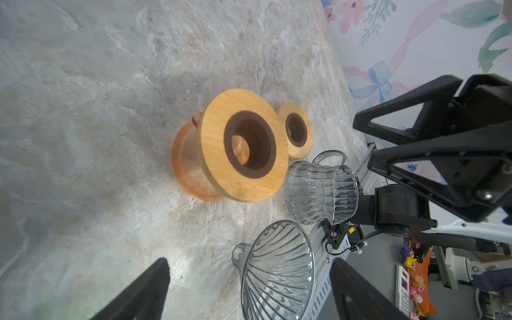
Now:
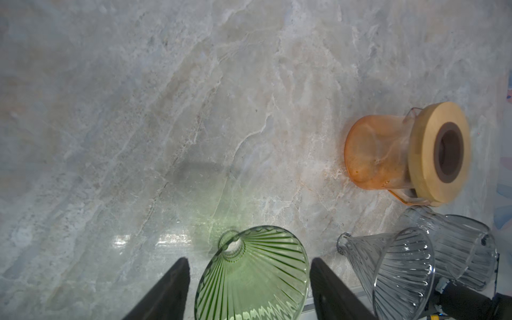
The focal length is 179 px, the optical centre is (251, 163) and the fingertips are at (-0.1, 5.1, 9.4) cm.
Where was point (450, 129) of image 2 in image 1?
[245, 118]
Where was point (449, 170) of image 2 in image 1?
[264, 161]
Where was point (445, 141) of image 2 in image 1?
[254, 130]
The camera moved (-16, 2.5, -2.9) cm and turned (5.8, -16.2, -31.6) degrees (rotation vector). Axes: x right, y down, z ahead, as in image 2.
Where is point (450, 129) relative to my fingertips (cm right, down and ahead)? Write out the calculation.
In image 1: (245, 118)
Lens distortion: small
Corrected for the turn = (245, 118) rotated by (-5.8, 16.2, 31.6) degrees = (314, 152)
Disparity in x = 314 − 450 = -136 px
Pixels from centre = 314 − 251 = 63 px
Depth = (focal length × move right − pixels from centre × move ahead) / disparity = (179 × (-16) − 63 × (-2.9)) / (-136) = (-2864 − (-182.7)) / (-136) = -2681.3 / (-136) = 19.7 cm
Right of the camera = (x − centre x) × depth / focal length = (450 − 251) × 19.7 / 179 = 21.9 cm
Down from the camera = (y − centre y) × depth / focal length = (129 − 163) × 19.7 / 179 = -3.7 cm
Offset = (right, down, depth) − fingertips = (21.9, -3.7, 19.7) − (-0.1, 5.1, 9.4) = (22.0, -8.8, 10.3) cm
Between the fingers? no
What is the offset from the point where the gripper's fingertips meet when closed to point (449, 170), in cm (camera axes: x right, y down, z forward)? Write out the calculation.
In image 1: (264, 161)
Lens distortion: small
Corrected for the turn = (264, 161) rotated by (-5.8, 16.2, 31.6) degrees = (309, 201)
Disparity in x = 309 − 449 = -140 px
Pixels from centre = 309 − 251 = 58 px
Depth = (focal length × move right − pixels from centre × move ahead) / disparity = (179 × (-16) − 58 × (-2.9)) / (-140) = (-2864 − (-168.2)) / (-140) = -2695.8 / (-140) = 19.3 cm
Right of the camera ≈ 21.3 cm
Down from the camera ≈ 0.6 cm
Offset = (right, down, depth) − fingertips = (21.3, 0.6, 19.3) − (-0.1, 5.1, 9.4) = (21.4, -4.5, 9.9) cm
Between the fingers? no
